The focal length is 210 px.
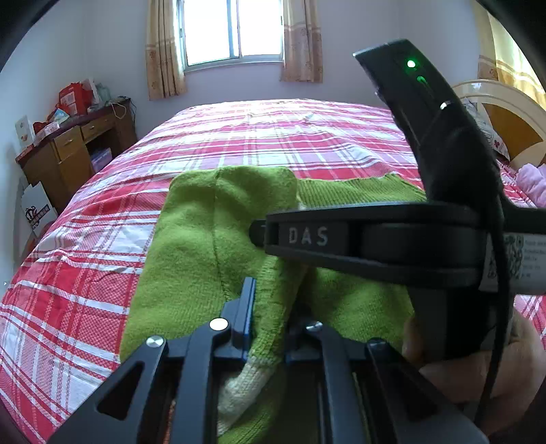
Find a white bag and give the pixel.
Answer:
(38, 212)

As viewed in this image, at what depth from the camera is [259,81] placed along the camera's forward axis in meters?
1.521

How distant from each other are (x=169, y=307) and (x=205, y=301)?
23 mm

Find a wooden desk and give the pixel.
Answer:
(75, 150)

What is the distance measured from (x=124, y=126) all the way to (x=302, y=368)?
2133 mm

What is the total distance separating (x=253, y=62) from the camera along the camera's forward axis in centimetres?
140.2

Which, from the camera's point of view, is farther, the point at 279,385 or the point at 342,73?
the point at 342,73

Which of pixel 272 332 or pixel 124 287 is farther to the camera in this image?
pixel 124 287

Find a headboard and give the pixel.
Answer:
(505, 113)

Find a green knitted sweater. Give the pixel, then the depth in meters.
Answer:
(191,256), 0.138 meters

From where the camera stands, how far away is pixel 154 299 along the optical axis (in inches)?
4.43

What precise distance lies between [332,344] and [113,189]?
1.149 ft

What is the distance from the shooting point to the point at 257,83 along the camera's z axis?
1535 millimetres

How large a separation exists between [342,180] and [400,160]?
0.192 metres

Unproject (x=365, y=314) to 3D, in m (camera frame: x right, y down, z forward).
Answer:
(0.063, 0.052, 0.115)

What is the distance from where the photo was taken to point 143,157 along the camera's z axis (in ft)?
1.178

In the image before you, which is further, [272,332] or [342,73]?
[342,73]

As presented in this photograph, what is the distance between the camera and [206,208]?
17.5cm

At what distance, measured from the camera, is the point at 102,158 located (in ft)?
3.971

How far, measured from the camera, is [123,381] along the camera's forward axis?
0.145ft

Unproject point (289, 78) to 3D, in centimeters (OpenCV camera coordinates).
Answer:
(19.7, -134.2, 146.5)
